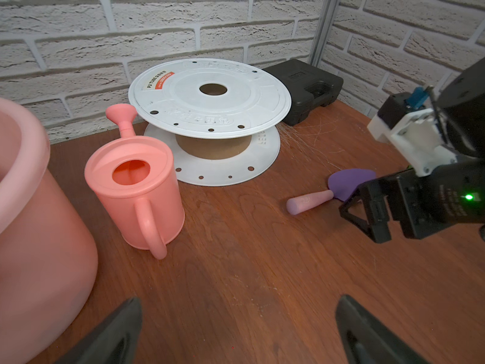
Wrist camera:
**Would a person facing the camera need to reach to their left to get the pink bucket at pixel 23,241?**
no

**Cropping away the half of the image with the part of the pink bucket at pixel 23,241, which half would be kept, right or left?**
right

